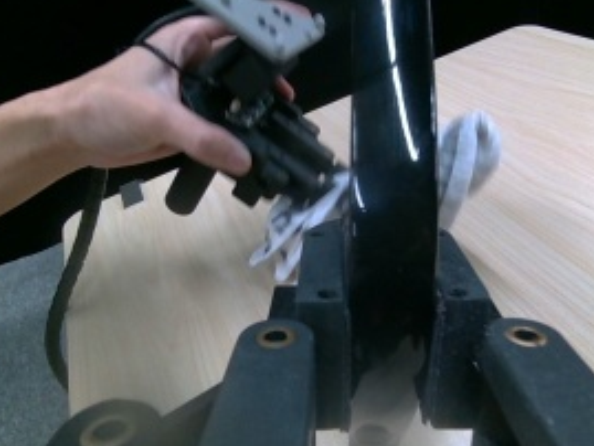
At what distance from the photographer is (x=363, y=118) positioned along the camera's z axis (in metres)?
0.079

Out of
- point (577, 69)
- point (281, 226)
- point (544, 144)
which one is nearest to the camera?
point (281, 226)

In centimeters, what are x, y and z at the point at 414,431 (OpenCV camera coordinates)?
(6.0, 10.6, 23.8)

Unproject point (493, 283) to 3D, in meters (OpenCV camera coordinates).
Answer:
(0.126, 0.039, 0.297)

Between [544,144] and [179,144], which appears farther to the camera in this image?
[544,144]

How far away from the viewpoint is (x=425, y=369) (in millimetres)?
82

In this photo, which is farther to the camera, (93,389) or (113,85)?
(93,389)

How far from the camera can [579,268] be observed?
0.289 metres

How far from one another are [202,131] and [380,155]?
197 millimetres

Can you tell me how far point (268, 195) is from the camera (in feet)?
0.931

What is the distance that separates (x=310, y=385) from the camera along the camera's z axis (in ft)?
0.201

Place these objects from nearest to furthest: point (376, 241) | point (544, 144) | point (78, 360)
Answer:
point (376, 241) → point (78, 360) → point (544, 144)

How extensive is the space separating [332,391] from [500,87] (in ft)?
1.610

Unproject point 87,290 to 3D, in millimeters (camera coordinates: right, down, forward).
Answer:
(-170, 55, 403)

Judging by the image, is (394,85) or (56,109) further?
(56,109)

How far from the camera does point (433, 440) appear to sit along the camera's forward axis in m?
0.232

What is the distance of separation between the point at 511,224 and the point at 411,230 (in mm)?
291

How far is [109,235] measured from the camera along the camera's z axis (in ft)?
1.510

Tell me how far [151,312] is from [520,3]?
1.082 metres

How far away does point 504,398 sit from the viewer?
0.063 meters

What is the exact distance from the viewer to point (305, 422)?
0.178ft

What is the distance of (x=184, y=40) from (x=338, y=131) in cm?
24.5

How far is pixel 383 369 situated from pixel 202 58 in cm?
25.0
